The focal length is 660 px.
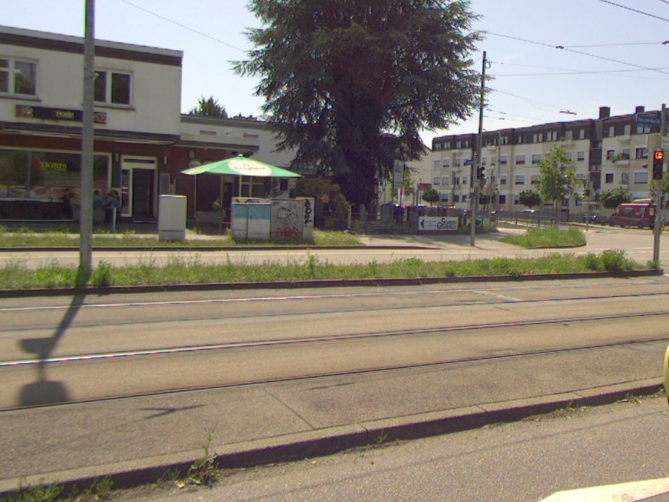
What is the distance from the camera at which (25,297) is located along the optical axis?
31.2ft

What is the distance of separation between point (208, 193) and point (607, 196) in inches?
2193

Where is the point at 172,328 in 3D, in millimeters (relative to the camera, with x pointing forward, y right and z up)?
(7501, -1734, -808)

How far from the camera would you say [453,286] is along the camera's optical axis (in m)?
11.7

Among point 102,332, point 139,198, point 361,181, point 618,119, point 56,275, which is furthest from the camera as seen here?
point 618,119

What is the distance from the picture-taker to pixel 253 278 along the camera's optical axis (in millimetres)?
11166

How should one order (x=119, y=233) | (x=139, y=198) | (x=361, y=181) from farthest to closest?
(x=361, y=181) → (x=139, y=198) → (x=119, y=233)

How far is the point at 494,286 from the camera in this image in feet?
38.5

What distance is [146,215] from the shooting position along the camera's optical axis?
29.0m

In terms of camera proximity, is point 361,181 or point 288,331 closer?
point 288,331

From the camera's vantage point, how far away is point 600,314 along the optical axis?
30.0 feet

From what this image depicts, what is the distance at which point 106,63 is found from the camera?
86.5 feet

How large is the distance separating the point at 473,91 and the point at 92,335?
36.1 m

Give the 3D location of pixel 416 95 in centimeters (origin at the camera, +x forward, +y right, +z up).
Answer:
(3564, 451, 815)

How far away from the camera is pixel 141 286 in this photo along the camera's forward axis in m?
10.5

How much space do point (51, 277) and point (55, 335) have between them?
3247 millimetres

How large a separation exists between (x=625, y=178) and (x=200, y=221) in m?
61.3

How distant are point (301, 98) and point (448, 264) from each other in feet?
83.2

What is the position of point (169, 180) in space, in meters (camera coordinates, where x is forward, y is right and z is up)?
(29.88, -7.12, 2.98)

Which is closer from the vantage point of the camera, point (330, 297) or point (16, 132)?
point (330, 297)

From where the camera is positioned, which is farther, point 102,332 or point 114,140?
point 114,140

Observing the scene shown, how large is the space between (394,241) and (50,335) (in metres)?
18.2

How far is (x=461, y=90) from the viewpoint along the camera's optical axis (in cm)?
3547
